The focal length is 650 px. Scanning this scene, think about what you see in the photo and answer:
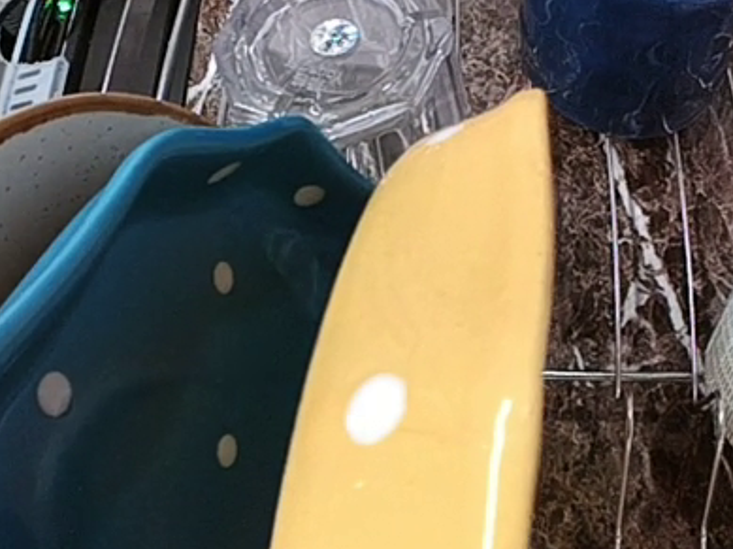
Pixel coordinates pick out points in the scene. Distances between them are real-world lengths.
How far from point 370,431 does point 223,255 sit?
0.235 ft

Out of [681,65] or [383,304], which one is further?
[681,65]

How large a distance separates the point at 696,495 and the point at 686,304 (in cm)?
7.6

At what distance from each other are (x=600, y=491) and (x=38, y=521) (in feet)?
0.673

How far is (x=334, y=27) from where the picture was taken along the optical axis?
0.169 meters

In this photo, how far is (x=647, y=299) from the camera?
0.806 feet

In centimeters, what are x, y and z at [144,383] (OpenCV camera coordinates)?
(-3.9, 1.9, 10.9)

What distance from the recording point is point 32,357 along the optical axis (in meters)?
0.083

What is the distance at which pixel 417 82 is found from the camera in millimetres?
159

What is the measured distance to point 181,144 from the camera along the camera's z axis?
0.103 meters

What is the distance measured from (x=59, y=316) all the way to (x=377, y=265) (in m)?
0.048

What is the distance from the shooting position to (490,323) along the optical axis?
6.1 centimetres

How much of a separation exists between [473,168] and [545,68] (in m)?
0.176

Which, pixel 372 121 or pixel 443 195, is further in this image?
pixel 372 121

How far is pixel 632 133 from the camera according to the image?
238mm

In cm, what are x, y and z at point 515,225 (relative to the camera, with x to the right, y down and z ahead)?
(1.6, -0.5, 6.8)

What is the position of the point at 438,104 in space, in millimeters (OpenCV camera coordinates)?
(18, -43, 160)

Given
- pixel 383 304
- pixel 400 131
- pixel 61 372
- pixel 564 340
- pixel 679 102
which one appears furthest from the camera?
pixel 564 340

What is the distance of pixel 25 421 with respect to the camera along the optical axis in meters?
0.084

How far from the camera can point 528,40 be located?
0.767ft

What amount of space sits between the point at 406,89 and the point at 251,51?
4.7cm

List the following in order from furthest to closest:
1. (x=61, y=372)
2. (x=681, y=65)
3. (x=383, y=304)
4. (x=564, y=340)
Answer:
1. (x=564, y=340)
2. (x=681, y=65)
3. (x=61, y=372)
4. (x=383, y=304)

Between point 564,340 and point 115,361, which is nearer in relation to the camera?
point 115,361
